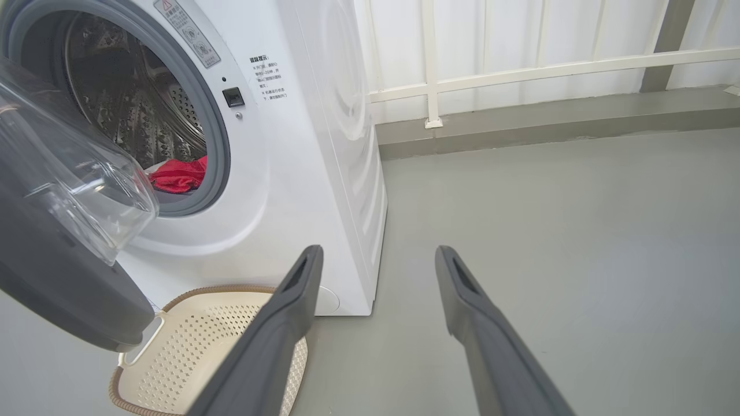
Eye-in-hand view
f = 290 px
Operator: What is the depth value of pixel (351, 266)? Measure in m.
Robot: It's about 0.509 m away.
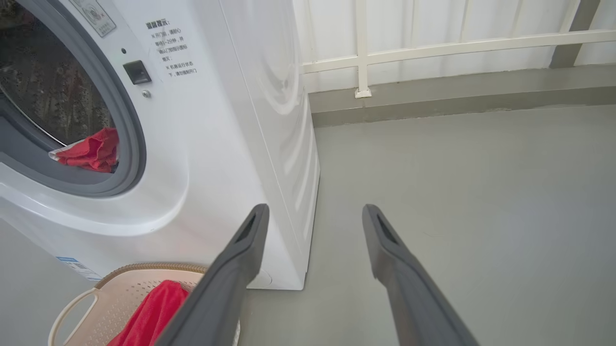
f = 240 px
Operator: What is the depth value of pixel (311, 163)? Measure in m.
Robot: It's about 0.675 m away.
